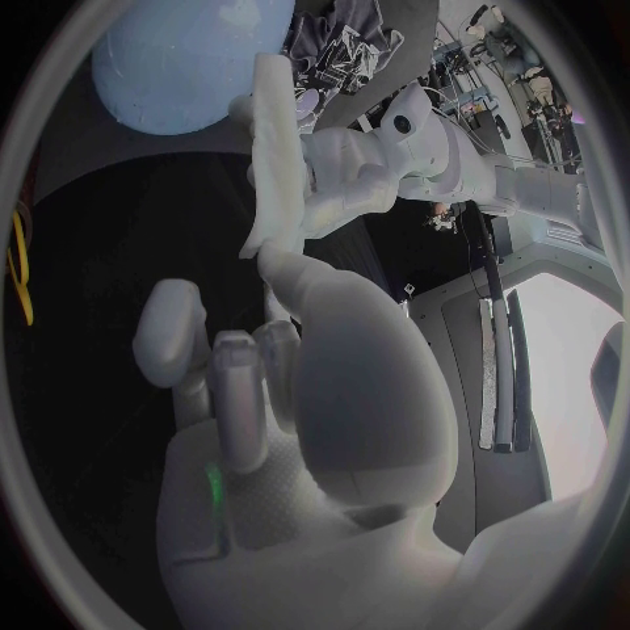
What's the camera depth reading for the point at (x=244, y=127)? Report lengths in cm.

Roughly 30.9 cm from the viewpoint.

